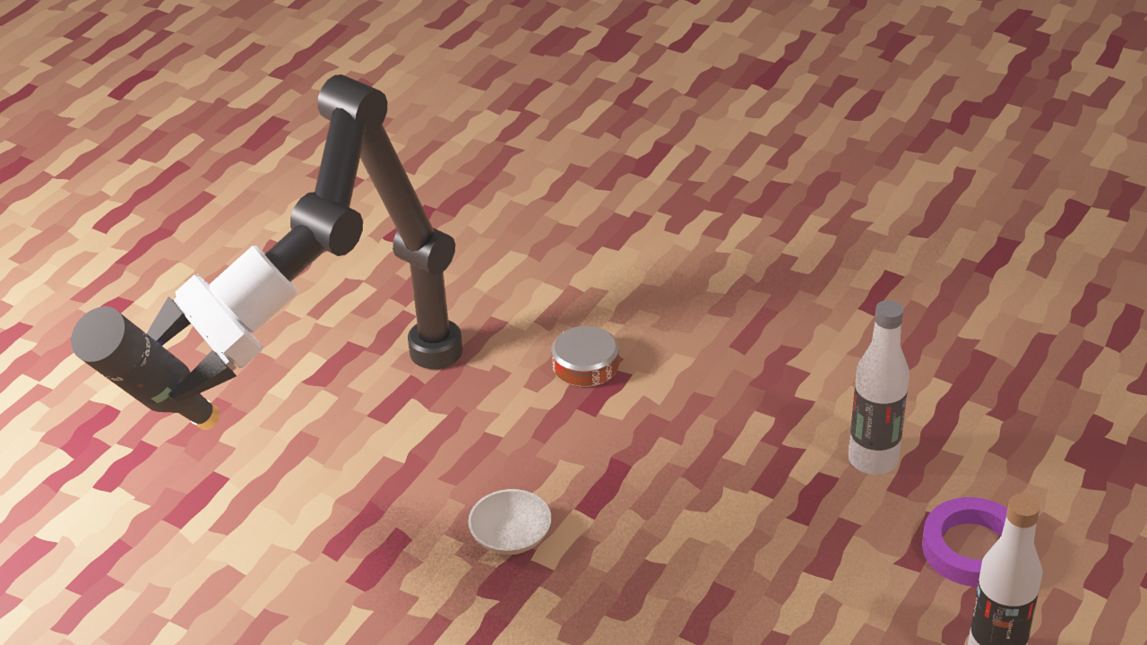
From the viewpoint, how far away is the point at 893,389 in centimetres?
196.5

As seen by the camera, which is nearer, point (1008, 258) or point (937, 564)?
point (937, 564)

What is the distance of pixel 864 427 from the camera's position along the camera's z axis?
2012mm

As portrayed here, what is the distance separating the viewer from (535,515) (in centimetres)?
200.6

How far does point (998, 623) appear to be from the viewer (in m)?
1.768

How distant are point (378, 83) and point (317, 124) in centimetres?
13.7

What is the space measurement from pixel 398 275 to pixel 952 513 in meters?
0.829

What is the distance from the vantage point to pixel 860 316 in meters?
2.270

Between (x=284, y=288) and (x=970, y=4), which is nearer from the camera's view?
(x=284, y=288)

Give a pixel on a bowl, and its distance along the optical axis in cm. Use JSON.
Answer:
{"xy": [510, 521], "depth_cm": 201.0}

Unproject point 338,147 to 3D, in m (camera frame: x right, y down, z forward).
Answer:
(-0.253, -0.188, 1.866)

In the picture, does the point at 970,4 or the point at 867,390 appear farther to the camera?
the point at 970,4

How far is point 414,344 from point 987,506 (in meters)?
0.734

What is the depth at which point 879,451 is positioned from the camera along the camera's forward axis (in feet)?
6.649

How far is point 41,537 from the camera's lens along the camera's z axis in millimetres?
2022

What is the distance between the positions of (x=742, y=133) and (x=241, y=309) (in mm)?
1032

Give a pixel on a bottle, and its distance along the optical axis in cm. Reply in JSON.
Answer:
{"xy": [880, 396], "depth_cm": 197.1}

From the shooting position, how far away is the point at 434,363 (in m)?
2.209

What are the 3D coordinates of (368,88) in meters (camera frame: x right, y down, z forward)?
(-0.223, -0.256, 1.896)
